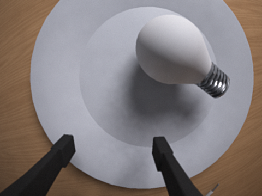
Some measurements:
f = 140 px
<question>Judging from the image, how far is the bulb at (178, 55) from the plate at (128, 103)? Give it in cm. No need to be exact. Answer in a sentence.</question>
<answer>The distance of the bulb at (178, 55) from the plate at (128, 103) is about 7 cm.</answer>
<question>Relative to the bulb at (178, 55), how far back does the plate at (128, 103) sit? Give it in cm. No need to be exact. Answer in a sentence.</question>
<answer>Relative to the camera, the plate at (128, 103) is deeper than the bulb at (178, 55) by 6 cm.</answer>
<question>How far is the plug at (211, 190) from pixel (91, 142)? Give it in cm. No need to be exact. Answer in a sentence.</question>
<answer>Measured in 3D, the distance from the plug at (211, 190) to pixel (91, 142) is 21 cm.</answer>
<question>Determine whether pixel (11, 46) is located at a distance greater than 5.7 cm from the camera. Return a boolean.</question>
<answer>true</answer>
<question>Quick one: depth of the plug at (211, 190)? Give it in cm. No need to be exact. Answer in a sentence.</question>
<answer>Looking through the camera, the plug at (211, 190) is about 16 cm away.</answer>
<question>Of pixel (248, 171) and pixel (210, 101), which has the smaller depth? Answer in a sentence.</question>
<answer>Of pixel (248, 171) and pixel (210, 101), the lower depth value goes to pixel (210, 101).</answer>
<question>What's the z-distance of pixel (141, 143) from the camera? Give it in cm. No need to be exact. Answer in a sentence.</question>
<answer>Looking through the camera, pixel (141, 143) is about 14 cm away.</answer>
